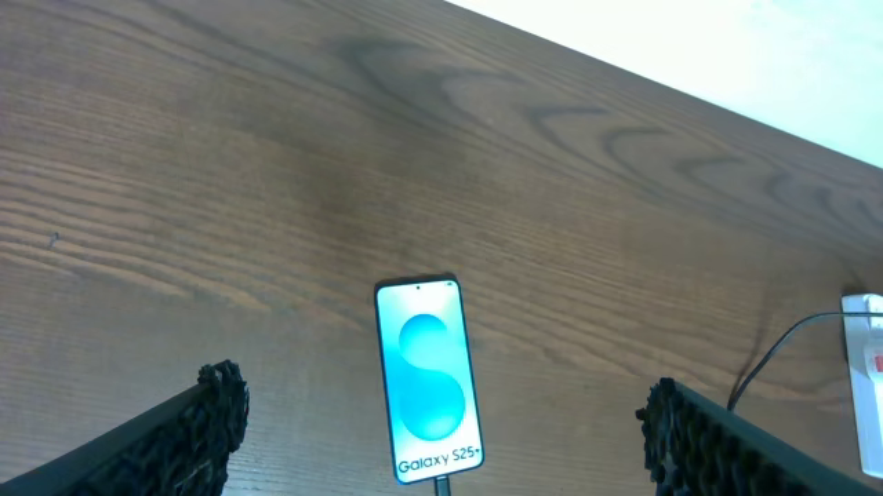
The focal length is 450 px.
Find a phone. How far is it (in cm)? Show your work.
Position in the image: (436, 442)
Edge pixels: (386, 383), (470, 371)
Span in pixels = sqrt((470 - 386)**2 + (383 - 371)**2) = 85 px
Physical span ~ 7.2 cm
Distance from the camera = focal length * physical span / span in pixels = 450 * 7.2 / 85 = 38.1 cm
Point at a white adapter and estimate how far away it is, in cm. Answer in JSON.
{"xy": [862, 328], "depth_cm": 52.7}
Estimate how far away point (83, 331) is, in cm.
31.3
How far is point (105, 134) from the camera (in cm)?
34.5
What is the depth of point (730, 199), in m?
0.533
